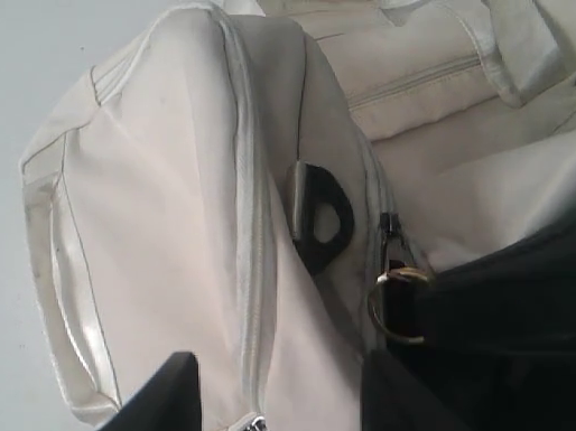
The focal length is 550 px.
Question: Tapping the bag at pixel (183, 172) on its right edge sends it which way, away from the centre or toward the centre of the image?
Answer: away from the centre

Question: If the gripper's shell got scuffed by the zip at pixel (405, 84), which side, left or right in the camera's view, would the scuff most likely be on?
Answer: right

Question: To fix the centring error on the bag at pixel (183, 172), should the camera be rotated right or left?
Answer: left

